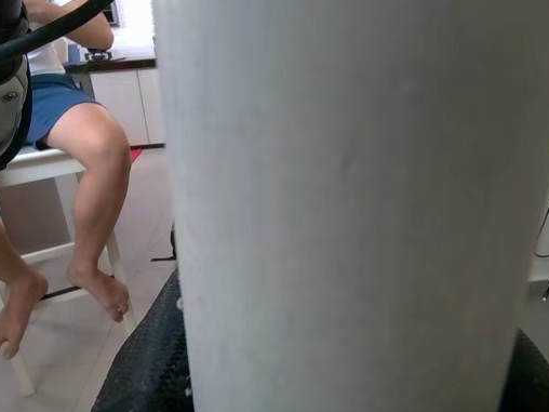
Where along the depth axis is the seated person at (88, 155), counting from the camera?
about 89.6 cm
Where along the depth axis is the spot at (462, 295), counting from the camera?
about 5.6 cm
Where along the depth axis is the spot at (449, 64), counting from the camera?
about 4.6 cm
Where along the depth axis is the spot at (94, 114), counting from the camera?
about 91.6 cm
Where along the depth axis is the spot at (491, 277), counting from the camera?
about 5.6 cm
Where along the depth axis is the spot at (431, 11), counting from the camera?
about 4.4 cm
